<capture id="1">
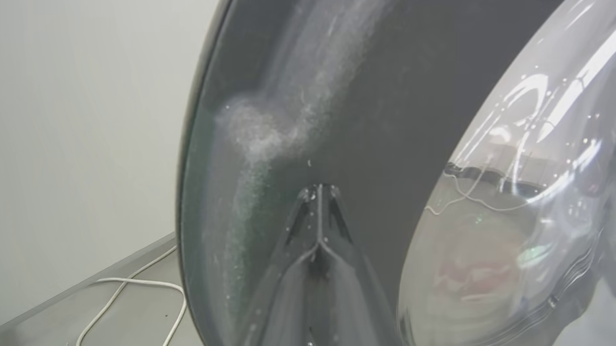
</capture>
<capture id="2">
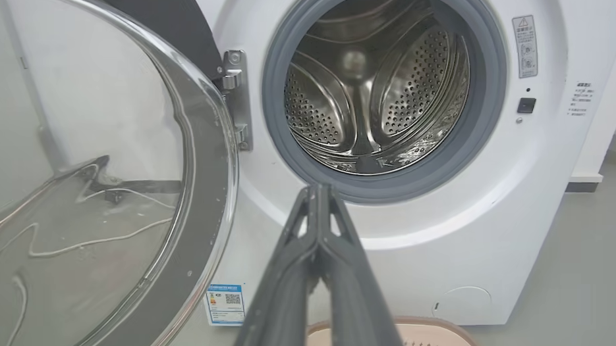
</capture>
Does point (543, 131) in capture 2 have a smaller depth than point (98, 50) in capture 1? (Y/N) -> Y
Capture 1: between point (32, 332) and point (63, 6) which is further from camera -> point (32, 332)
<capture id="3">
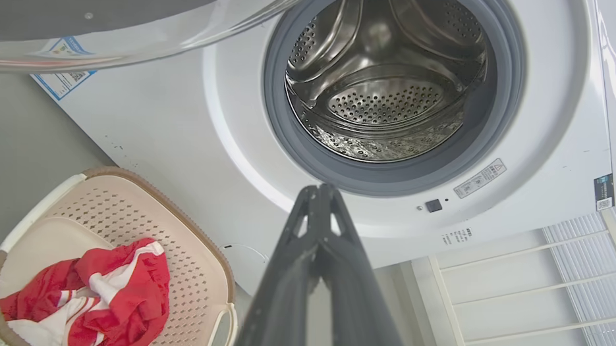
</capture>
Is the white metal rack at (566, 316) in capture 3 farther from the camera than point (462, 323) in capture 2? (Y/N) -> Y
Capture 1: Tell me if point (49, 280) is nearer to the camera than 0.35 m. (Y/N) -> N
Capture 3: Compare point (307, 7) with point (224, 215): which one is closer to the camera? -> point (307, 7)
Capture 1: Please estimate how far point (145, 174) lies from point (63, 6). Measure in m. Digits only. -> 0.379
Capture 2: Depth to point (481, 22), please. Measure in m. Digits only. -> 0.400
